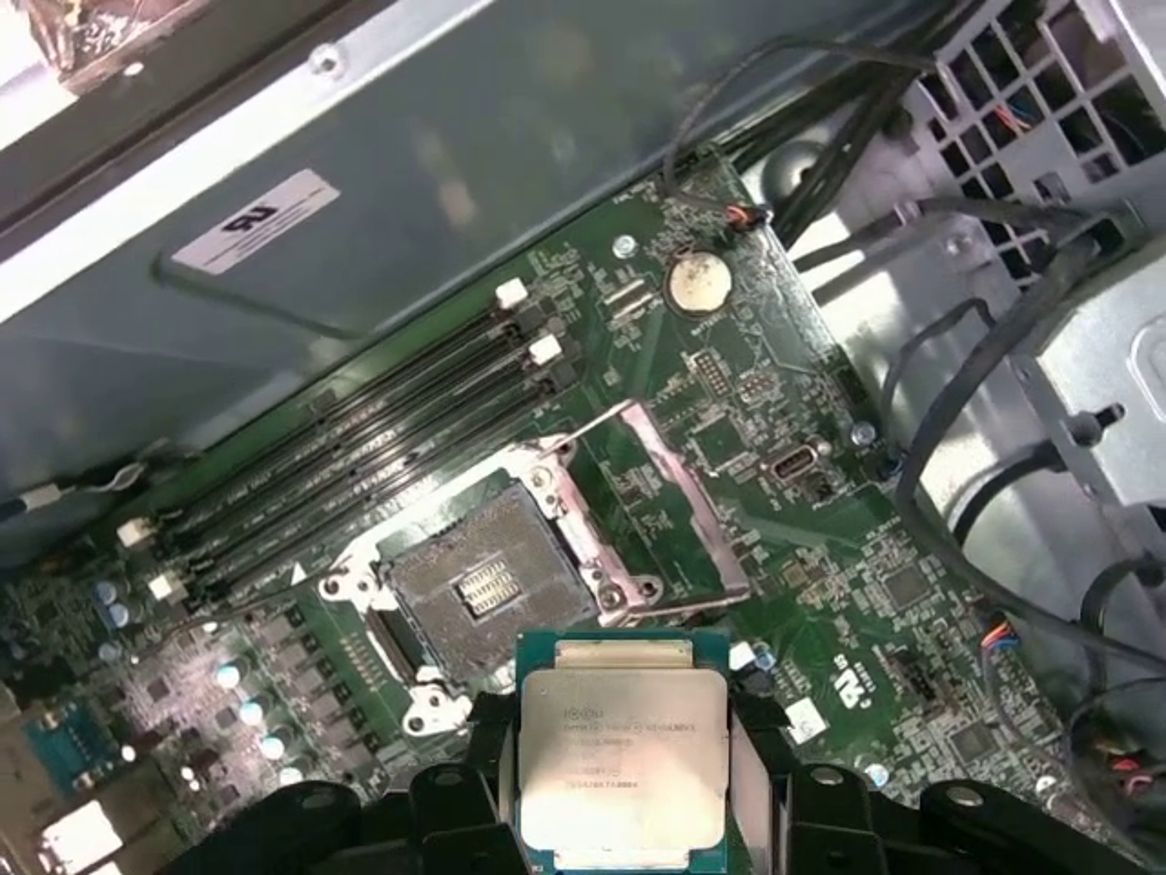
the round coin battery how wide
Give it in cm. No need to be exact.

2 centimetres.

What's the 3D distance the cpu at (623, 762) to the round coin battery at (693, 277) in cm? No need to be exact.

15 centimetres.

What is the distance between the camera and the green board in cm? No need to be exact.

25 centimetres.

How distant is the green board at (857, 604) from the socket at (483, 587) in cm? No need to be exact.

13 centimetres.

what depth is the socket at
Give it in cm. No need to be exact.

25 centimetres.

